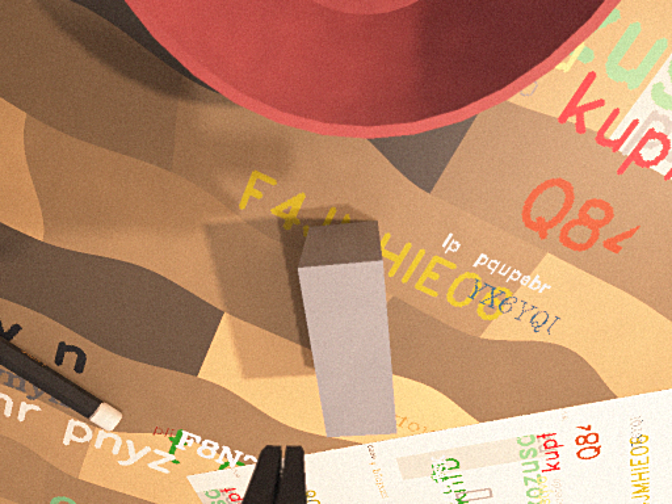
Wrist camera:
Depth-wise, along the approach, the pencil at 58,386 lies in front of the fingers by 91 mm.
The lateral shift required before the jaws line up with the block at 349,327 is 14 mm to the right.
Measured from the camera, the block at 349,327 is 140 mm away.
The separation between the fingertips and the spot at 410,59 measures 109 mm.
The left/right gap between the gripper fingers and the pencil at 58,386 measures 118 mm to the left.
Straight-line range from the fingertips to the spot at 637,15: 160 mm.
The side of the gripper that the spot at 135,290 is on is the left.
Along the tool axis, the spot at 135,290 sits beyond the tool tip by 98 mm.
